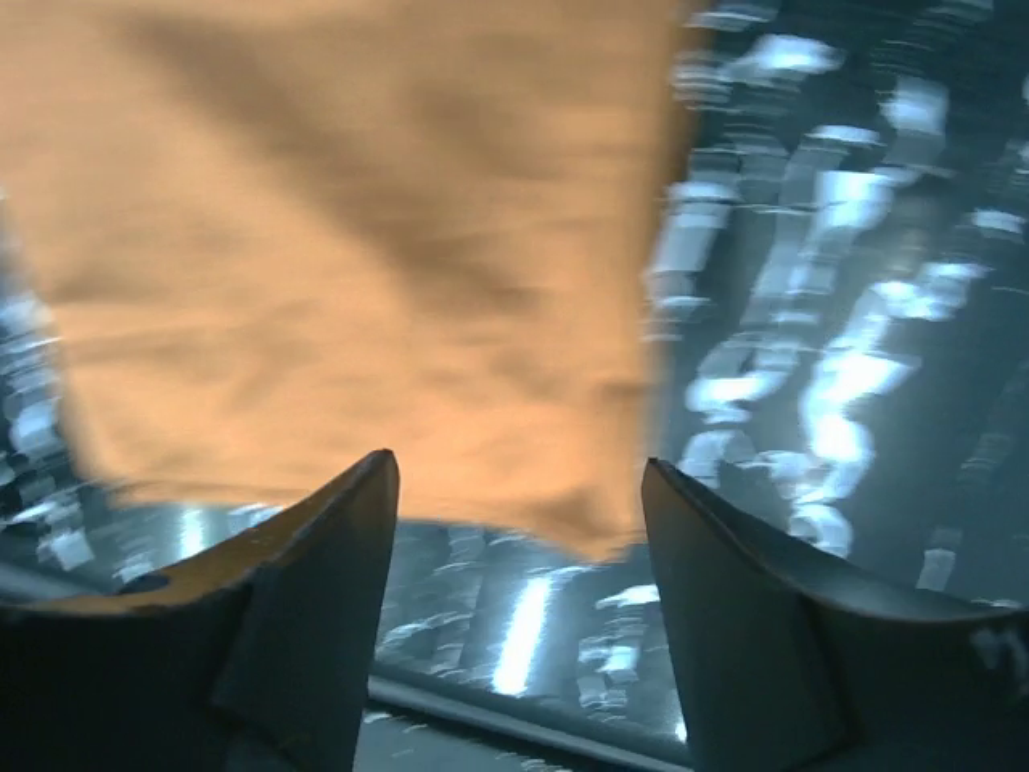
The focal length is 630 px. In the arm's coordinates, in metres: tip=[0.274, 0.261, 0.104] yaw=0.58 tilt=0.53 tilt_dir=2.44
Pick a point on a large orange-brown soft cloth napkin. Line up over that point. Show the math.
Large orange-brown soft cloth napkin: at (327, 232)
Where the gripper would land: (557, 358)
Error right in the picture ≈ -0.083 m
Error up in the picture ≈ 0.045 m
Picture right, in the arm's axes = (cos(yaw), sin(yaw)) = (cos(0.58), sin(0.58)) = (0.836, 0.548)
Picture up, in the arm's axes = (-sin(yaw), cos(yaw)) = (-0.548, 0.836)
Move = error right · picture right + error up · picture up = -0.083 · (0.836, 0.548) + 0.045 · (-0.548, 0.836) = (-0.094, -0.008) m
Target = tip + move = (0.274, 0.261) + (-0.094, -0.008) = (0.180, 0.253) m
Length of the move = √((-0.094)² + (-0.008)²) = 0.094 m
Lined up before the move (within 0.02 m)? 0.094 ≥ 0.02, so no
